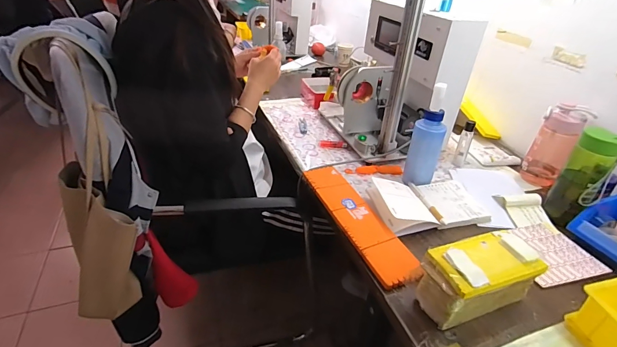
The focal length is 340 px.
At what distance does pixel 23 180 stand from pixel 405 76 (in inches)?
76.47

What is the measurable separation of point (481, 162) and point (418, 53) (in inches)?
12.56

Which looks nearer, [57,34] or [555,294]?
[555,294]

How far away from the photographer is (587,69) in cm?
74.7

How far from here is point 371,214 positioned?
0.668 meters

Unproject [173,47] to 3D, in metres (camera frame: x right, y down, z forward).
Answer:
(-0.237, -0.222, 0.594)

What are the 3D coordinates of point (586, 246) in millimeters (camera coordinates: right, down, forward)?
(505, 132, 614)

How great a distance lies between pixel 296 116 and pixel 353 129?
224 mm

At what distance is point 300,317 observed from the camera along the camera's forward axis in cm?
112.8

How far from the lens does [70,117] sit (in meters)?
0.590

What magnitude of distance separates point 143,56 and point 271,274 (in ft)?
2.756

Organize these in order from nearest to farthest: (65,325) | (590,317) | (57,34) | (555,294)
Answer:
(590,317), (555,294), (57,34), (65,325)

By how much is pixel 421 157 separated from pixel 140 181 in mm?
594

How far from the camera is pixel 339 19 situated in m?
1.736

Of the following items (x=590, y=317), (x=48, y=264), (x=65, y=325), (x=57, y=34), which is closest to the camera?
(x=590, y=317)

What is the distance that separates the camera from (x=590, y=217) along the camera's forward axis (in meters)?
0.634

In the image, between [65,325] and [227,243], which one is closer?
[227,243]

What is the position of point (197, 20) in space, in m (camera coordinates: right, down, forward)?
(-0.207, -0.285, 0.629)

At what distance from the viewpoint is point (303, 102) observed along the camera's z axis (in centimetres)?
116.7

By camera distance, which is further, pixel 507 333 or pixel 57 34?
pixel 57 34

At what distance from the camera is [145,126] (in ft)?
2.219

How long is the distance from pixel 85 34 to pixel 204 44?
0.818 ft

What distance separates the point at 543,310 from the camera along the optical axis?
0.506 meters
